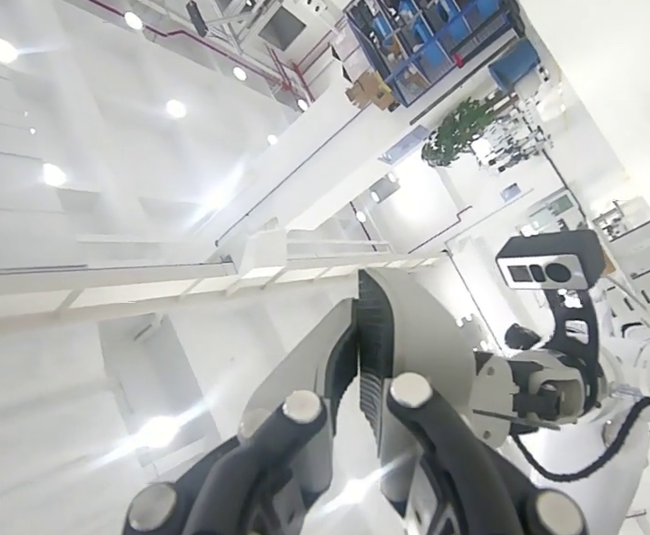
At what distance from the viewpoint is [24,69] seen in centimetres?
449.7

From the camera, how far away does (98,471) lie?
3.93m

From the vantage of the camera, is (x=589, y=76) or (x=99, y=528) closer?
(x=589, y=76)

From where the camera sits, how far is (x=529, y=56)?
4722 mm

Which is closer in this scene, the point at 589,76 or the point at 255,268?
the point at 589,76

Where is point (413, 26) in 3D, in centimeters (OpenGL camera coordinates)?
(102.5, 269.3, -467.4)

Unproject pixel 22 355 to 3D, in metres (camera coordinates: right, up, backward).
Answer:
(-2.796, -0.851, -3.949)

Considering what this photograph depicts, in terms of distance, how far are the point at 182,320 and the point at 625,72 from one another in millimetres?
5516

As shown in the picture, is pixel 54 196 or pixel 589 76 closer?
pixel 589 76

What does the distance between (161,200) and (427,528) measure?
18.097 ft

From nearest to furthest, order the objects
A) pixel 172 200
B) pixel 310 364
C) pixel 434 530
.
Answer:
1. pixel 434 530
2. pixel 310 364
3. pixel 172 200

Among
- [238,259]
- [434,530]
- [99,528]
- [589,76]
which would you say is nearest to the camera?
[434,530]

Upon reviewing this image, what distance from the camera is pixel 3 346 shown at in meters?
3.89

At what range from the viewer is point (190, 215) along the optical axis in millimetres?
5557

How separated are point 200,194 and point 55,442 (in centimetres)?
327.8

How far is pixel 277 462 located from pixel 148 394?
17.471ft

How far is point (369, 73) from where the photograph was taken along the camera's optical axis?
16.475 feet

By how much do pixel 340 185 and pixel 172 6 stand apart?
3295 millimetres

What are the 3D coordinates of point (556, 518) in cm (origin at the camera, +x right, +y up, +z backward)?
(3.8, -4.2, -6.1)

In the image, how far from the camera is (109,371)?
4.61 metres

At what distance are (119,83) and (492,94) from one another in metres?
4.76

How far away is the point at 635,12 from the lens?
219 mm

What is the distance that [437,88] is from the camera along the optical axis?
17.393 ft
